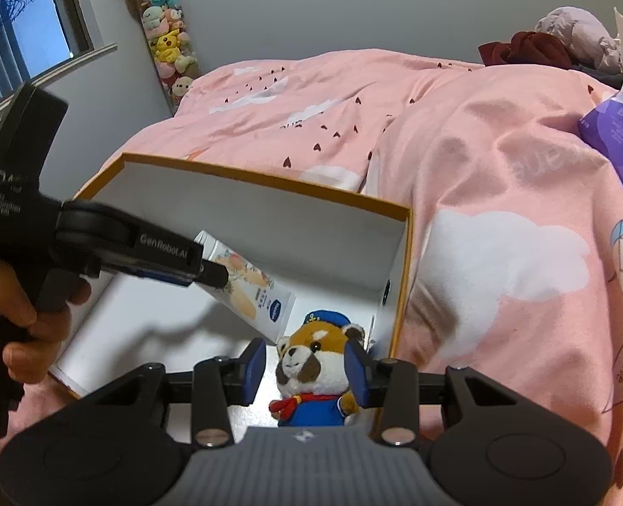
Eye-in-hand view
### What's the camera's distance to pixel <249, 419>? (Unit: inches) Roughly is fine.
Around 9 inches

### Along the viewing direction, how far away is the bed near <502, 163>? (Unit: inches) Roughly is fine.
Around 8 inches

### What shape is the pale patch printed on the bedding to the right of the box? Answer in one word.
Cloud

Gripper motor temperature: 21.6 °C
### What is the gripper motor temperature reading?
21.6 °C

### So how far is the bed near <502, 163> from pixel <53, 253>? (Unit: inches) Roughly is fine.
Around 12 inches

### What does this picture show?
A gripper faces a small red panda plush toy and a white tube in an open box on pink bedding, while a hand holds another black gripper at the left.

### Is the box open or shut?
The box is open.

